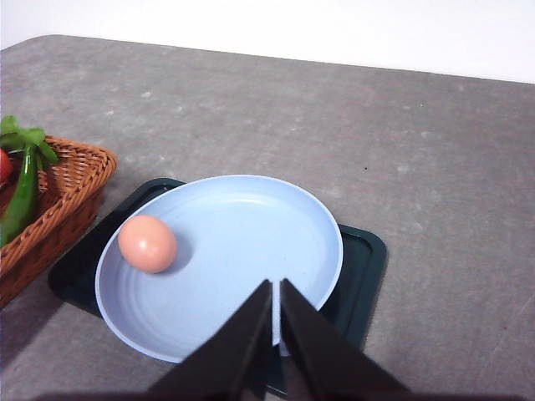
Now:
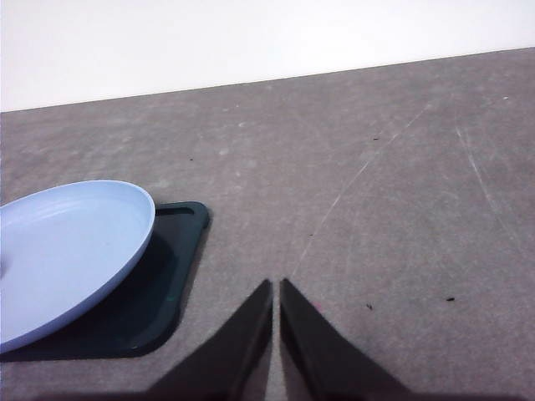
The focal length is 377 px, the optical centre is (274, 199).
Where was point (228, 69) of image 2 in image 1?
[417, 54]
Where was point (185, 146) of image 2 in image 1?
[359, 147]
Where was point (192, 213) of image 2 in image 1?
[370, 249]
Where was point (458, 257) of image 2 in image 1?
out of view
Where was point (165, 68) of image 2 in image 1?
[348, 39]
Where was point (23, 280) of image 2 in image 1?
[207, 271]
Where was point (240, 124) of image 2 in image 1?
[423, 134]
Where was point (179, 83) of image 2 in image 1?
[357, 58]
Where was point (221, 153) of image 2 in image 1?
[399, 169]
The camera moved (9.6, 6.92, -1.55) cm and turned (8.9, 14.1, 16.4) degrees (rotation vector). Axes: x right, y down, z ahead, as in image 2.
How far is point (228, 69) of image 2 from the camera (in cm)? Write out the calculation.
In image 1: (417, 54)
Lens distortion: small
Without the rotation = (417, 54) rotated by (-8.9, -14.1, -16.4) degrees = (281, 104)
Parallax in x = 281 − 228 = 53 px
Pixels from centre = 281 − 274 = 7 px
Depth = (focal length × move right − pixels from centre × move ahead) / parallax = (377 × 9.6 − 7 × (-1.55)) / 53 = (3619.2 − (-10.85)) / 53 = 3630.05 / 53 = 68.5 cm
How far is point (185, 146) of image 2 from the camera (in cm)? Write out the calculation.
In image 1: (359, 147)
Lens distortion: small
Without the rotation = (359, 147) rotated by (-8.9, -14.1, -16.4) degrees = (256, 198)
Parallax in x = 256 − 185 = 71 px
Pixels from centre = 256 − 274 = -18 px
Depth = (focal length × move right − pixels from centre × move ahead) / parallax = (377 × 9.6 − (-18) × (-1.55)) / 71 = (3619.2 − 27.9) / 71 = 3591.3 / 71 = 50.6 cm
